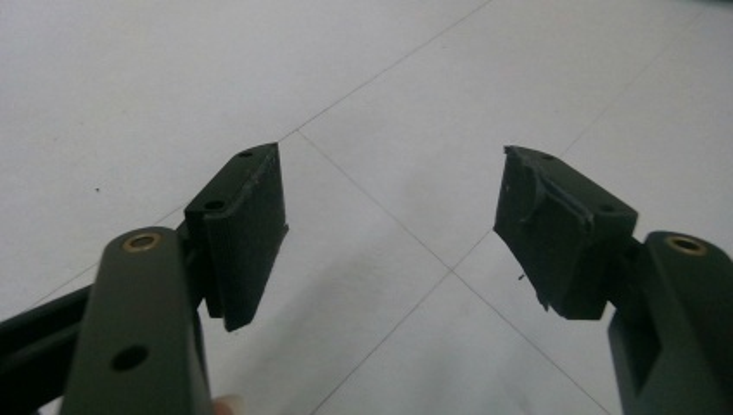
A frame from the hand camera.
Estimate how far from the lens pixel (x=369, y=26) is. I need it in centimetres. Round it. Approx. 21 cm
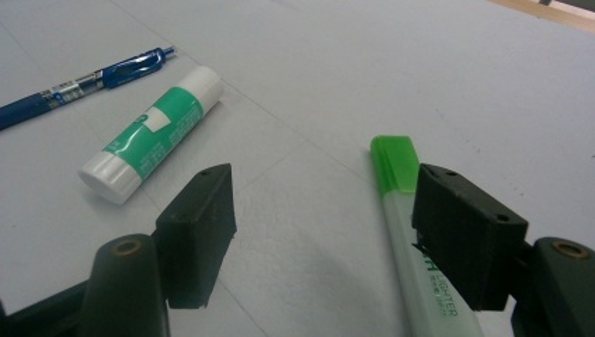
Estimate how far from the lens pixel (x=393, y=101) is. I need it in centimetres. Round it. Approx. 22 cm
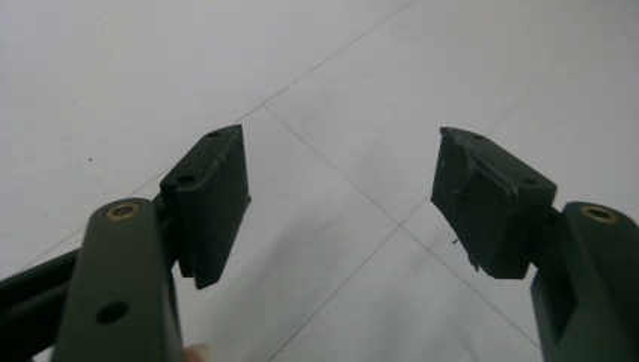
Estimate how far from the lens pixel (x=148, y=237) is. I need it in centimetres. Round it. Approx. 7 cm
